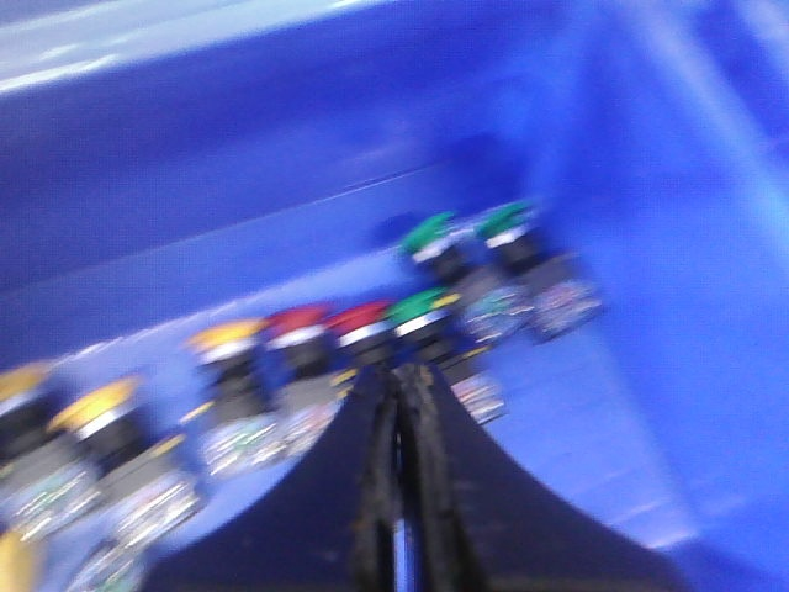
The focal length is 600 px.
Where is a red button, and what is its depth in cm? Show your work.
Pixel: (363, 315)
Edge pixels: (330, 328), (390, 305)
Span in the image = √((390 − 330)² + (328 − 305)²) = 64 px
True span ≈ 3.4 cm
Distance = focal length × true span / span in the image = 600 × 3.4 / 64 = 31.9 cm
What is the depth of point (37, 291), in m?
0.322
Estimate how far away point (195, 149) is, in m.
0.268
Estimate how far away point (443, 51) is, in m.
0.272
